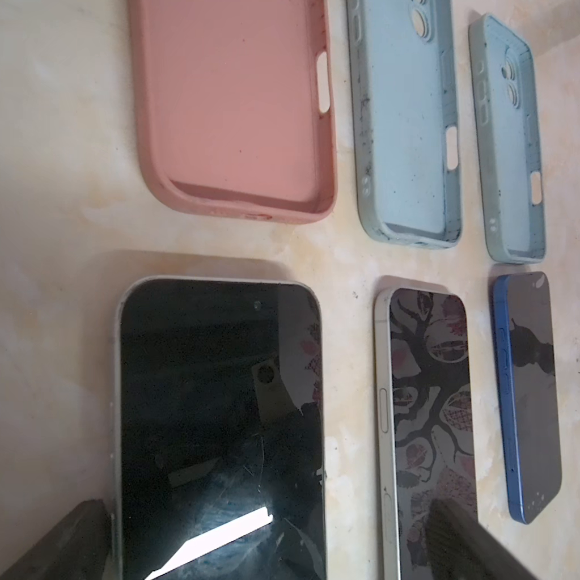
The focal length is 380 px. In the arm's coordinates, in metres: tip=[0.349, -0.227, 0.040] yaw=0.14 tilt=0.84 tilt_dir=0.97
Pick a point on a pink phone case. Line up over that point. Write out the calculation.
Pink phone case: pixel (230, 43)
Where the gripper would land: (221, 500)
Offset right in the picture: about 0.003 m
Offset up in the picture: about 0.139 m
Picture right, in the arm's axes = (cos(yaw), sin(yaw)) = (cos(0.14), sin(0.14)) = (0.990, 0.140)
Picture up, in the arm's axes = (-sin(yaw), cos(yaw)) = (-0.140, 0.990)
Move = offset right * picture right + offset up * picture up = 0.003 * (0.990, 0.140) + 0.139 * (-0.140, 0.990) = (-0.016, 0.138) m
Goal = tip + move = (0.349, -0.227) + (-0.016, 0.138) = (0.333, -0.089) m
Distance to move = sqrt((-0.016)^2 + 0.138^2) = 0.139 m
Lined up to begin with (within 0.02 m)? 0.139 >= 0.02, so no
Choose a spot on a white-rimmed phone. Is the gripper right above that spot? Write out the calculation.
White-rimmed phone: pixel (219, 379)
Where the gripper would land: (221, 500)
Offset right in the picture: about -0.001 m
Offset up in the picture: about 0.033 m
Picture right, in the arm's axes = (cos(yaw), sin(yaw)) = (cos(0.14), sin(0.14)) = (0.990, 0.140)
Picture up, in the arm's axes = (-sin(yaw), cos(yaw)) = (-0.140, 0.990)
Move = offset right * picture right + offset up * picture up = -0.001 * (0.990, 0.140) + 0.033 * (-0.140, 0.990) = (-0.006, 0.033) m
Goal = tip + move = (0.349, -0.227) + (-0.006, 0.033) = (0.343, -0.194) m
Distance to move = sqrt((-0.006)^2 + 0.033^2) = 0.034 m
Lined up (within 0.02 m)? 0.034 >= 0.02, so no
